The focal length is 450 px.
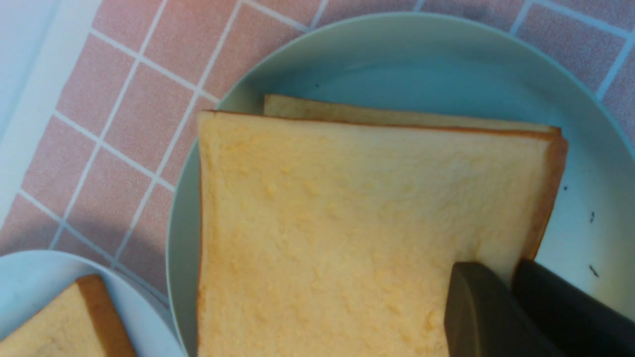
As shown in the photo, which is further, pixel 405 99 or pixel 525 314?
pixel 405 99

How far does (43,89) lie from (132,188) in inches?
3.51

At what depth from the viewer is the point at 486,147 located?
119 mm

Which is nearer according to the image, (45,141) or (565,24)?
(565,24)

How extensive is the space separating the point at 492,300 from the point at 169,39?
0.216 meters

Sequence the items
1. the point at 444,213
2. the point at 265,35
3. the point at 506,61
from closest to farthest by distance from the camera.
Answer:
the point at 444,213 < the point at 506,61 < the point at 265,35

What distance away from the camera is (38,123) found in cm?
26.2

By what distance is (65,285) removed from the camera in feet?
0.761

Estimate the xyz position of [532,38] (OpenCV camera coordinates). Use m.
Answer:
(0.091, -0.063, 0.194)

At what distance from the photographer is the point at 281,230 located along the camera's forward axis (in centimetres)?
14.8

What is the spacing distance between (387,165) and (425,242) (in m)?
0.025

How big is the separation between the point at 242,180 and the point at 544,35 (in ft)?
0.473

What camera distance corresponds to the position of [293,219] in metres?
0.146

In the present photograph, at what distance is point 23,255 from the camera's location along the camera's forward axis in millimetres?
233

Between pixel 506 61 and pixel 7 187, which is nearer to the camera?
pixel 506 61

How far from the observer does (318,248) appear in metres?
0.144

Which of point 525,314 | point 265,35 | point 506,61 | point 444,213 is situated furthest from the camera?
point 265,35

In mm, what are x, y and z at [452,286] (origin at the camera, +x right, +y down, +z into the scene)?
(33, 26, 114)

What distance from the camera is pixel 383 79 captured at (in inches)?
7.96

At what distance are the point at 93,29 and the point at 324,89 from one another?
0.149 m

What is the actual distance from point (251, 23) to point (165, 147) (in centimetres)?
7.9

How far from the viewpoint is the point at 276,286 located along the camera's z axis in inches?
5.91

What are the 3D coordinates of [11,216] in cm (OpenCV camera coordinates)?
(-17.7, 1.9, 25.8)
